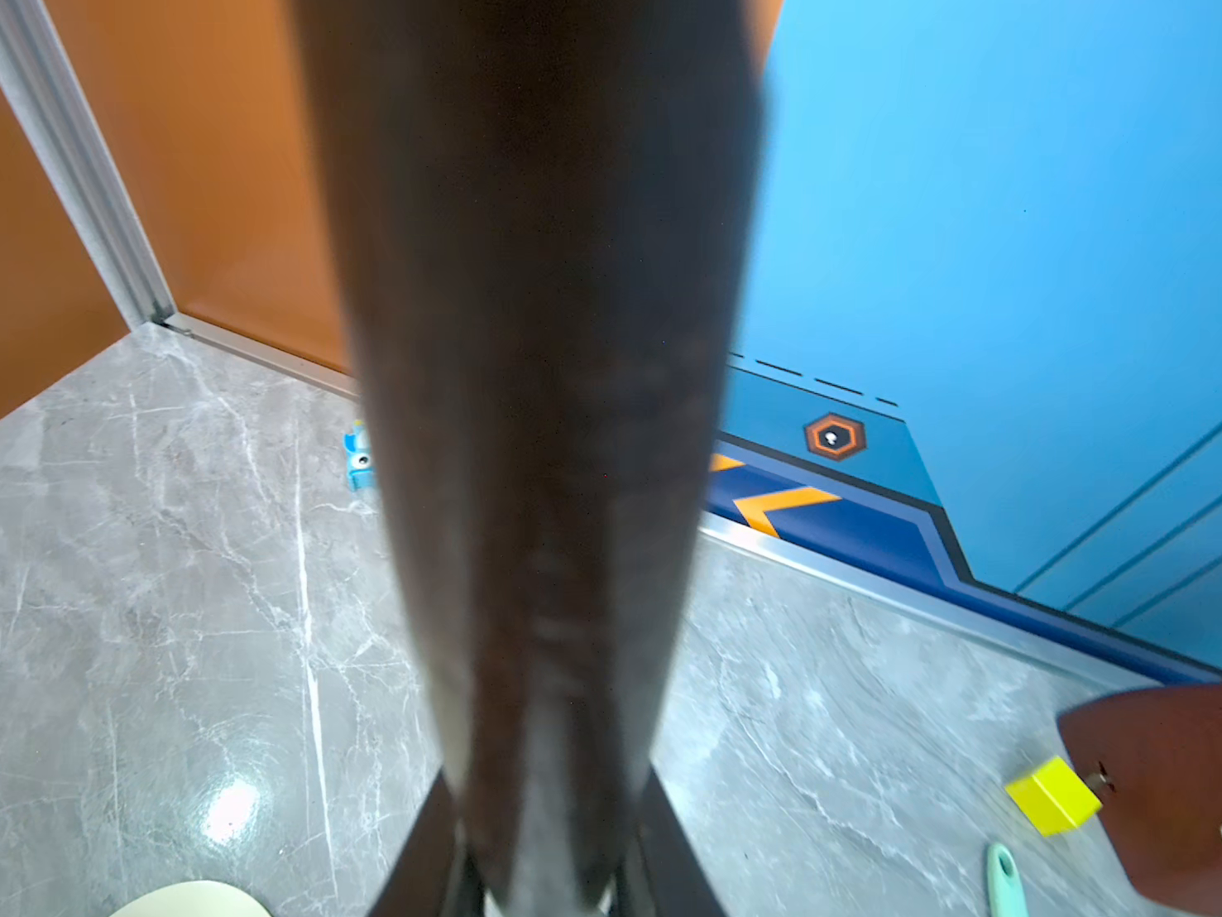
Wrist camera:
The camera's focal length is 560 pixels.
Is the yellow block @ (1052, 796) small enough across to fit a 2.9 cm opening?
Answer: no
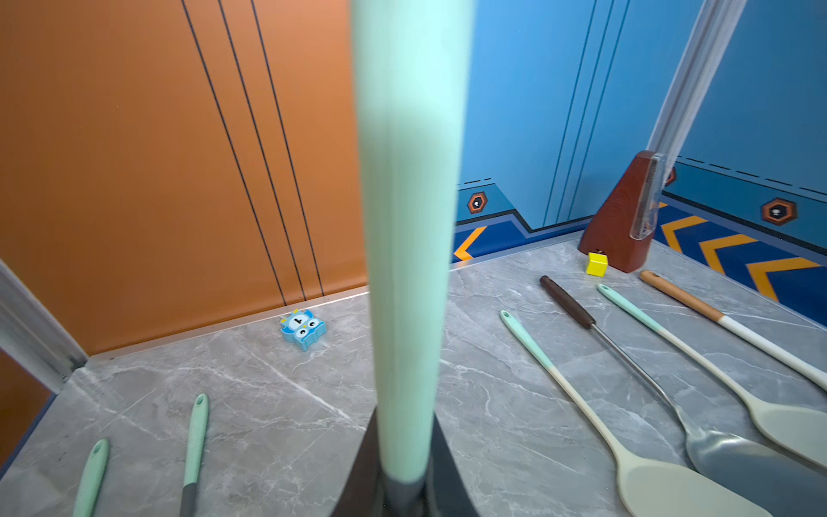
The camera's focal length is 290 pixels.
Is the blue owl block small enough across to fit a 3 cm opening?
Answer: no
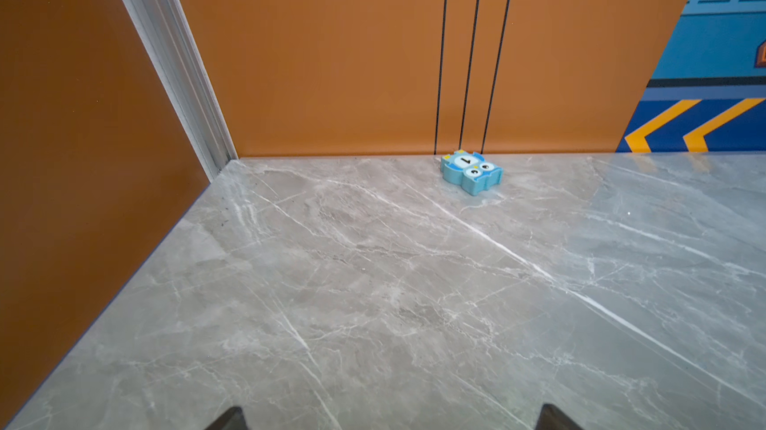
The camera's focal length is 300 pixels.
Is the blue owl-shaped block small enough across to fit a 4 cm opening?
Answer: no
